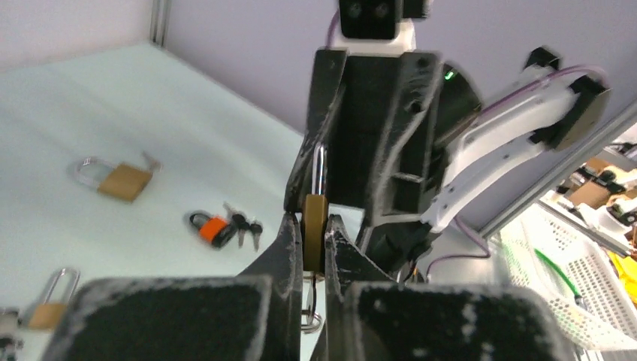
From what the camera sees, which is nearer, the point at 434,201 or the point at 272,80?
the point at 434,201

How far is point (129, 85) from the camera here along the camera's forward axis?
68.4 centimetres

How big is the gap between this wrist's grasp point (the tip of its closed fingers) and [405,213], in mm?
66

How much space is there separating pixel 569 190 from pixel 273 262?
57.44 inches

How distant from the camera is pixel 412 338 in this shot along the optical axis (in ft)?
0.10

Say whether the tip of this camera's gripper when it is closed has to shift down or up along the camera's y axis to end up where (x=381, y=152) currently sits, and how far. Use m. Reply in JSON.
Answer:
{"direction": "up", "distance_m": 0.033}

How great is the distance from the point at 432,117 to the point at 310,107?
72 millimetres

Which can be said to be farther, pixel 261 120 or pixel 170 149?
pixel 261 120

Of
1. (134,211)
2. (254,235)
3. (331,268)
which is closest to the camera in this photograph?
(331,268)

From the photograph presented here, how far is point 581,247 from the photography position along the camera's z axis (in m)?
0.87

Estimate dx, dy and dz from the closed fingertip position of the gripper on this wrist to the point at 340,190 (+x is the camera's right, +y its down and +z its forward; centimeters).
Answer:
(1.4, -1.3, 6.0)

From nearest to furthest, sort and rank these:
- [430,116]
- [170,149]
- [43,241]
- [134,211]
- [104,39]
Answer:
[430,116], [43,241], [134,211], [170,149], [104,39]

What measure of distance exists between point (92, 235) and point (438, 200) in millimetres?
501

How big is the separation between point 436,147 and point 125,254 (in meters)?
0.41

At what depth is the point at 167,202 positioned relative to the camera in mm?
519

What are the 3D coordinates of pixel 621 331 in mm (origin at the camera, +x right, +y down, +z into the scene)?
(629, 314, 672)

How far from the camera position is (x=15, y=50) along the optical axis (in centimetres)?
58.2

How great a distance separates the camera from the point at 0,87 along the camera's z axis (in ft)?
1.77

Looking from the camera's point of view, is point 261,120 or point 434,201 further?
point 261,120

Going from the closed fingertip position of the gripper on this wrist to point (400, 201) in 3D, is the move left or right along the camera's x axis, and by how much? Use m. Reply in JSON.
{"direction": "right", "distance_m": 0.049}

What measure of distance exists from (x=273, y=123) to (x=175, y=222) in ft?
1.29

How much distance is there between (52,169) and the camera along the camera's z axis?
0.47m

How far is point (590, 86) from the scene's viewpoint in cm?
36.5

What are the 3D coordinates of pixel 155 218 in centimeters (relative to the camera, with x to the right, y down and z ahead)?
(-25.2, 5.7, 49.0)

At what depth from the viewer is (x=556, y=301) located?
62.9 cm

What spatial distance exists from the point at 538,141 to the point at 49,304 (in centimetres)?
62.1

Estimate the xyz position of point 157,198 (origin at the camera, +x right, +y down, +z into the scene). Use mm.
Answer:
(-262, 28, 515)
